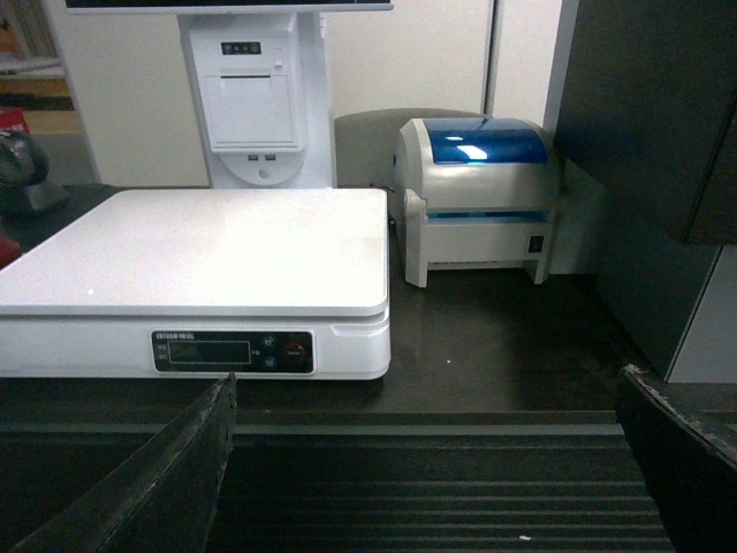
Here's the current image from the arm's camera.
[request] Depth reading at the counter located at (507,358) (inches)? A rough figure will do. Spell it out.
[reply] eighteen inches
[request] what depth is the point at (301,459) at
I need it in inches. A rough figure will do. Spell it out.
[reply] sixteen inches
[request] If I'm looking through this camera, how far away is the point at (592,264) (inches)? A rough figure will do. Spell it out.
[reply] twenty-two inches
[request] How far does the camera sit from the point at (366,460) (inches)? A rough figure will do. Spell it out.
[reply] sixteen inches
